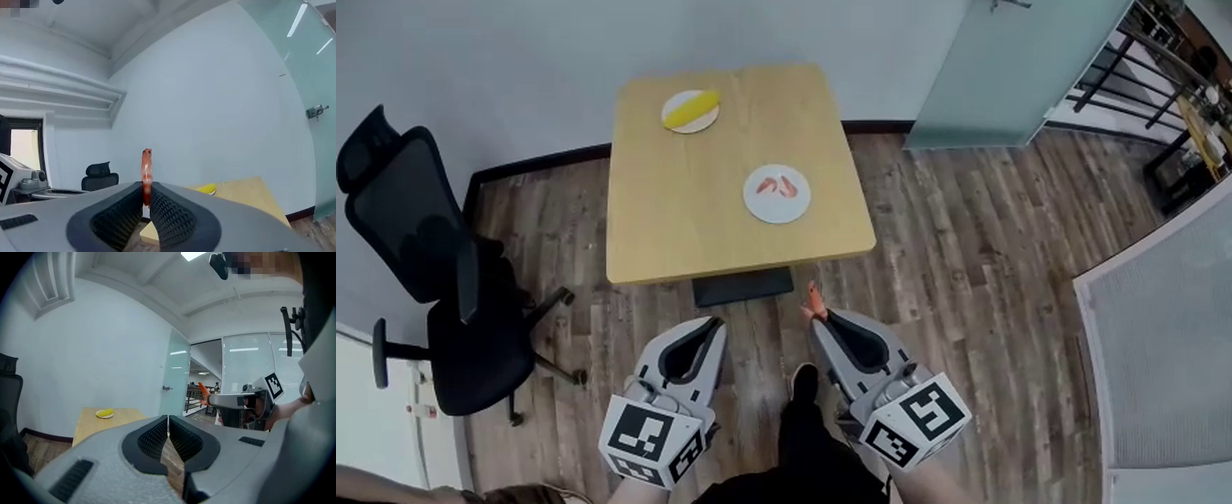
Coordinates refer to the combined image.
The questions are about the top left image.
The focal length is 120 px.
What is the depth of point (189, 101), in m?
1.25
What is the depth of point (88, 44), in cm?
197.3
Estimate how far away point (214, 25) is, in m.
1.04
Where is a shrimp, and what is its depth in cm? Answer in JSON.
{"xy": [146, 170], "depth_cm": 9.5}
